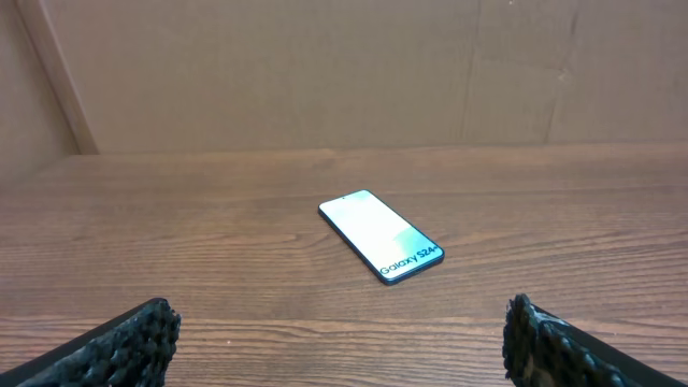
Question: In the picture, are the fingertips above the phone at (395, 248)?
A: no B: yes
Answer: A: no

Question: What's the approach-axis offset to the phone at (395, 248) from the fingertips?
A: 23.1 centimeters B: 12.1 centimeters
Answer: A: 23.1 centimeters

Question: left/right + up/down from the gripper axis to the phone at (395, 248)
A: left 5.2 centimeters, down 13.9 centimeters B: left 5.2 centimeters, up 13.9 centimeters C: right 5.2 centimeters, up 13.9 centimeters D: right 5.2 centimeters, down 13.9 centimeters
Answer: D: right 5.2 centimeters, down 13.9 centimeters

